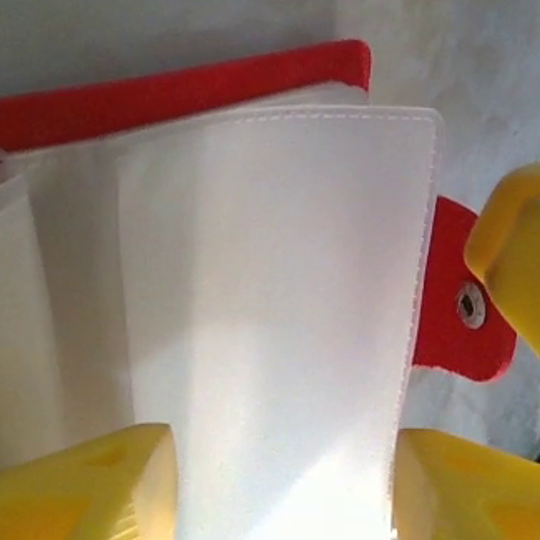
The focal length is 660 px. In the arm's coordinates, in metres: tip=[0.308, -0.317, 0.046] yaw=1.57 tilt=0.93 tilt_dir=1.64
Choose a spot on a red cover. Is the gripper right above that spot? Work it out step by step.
Red cover: pixel (58, 117)
Spot straight below the gripper: (163, 394)
Offset right in the image: about -0.012 m
Offset up in the image: about 0.049 m
Image right, in the arm's axes = (cos(yaw), sin(yaw)) = (cos(1.57), sin(1.57)) = (0.001, 1.000)
Image up, in the arm's axes = (-sin(yaw), cos(yaw)) = (-1.000, 0.001)
Move = offset right * image right + offset up * image up = -0.012 * (0.001, 1.000) + 0.049 * (-1.000, 0.001) = (-0.049, -0.012) m
Goal = tip + move = (0.308, -0.317) + (-0.049, -0.012) = (0.259, -0.329) m
Length of the move = sqrt((-0.049)^2 + (-0.012)^2) = 0.050 m
Lined up (within 0.02 m)? 0.050 >= 0.02, so no
